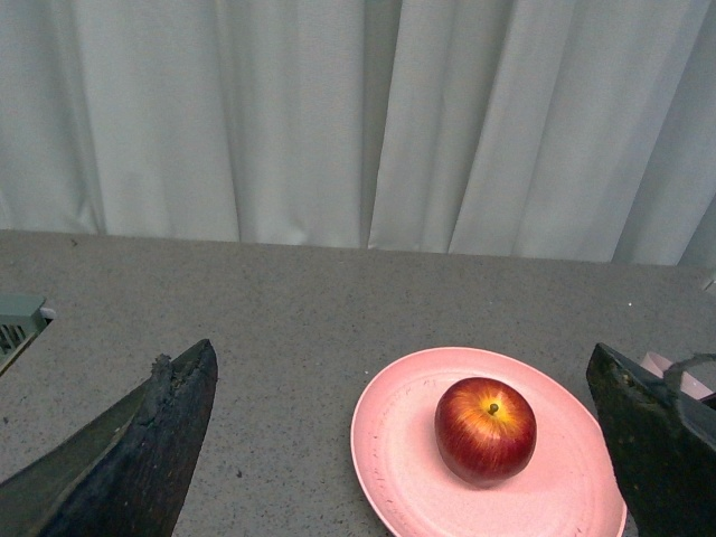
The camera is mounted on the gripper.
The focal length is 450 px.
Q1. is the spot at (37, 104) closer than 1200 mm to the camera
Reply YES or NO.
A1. YES

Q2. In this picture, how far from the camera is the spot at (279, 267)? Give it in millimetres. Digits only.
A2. 633

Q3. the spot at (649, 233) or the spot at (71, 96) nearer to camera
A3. spot at (71, 96)

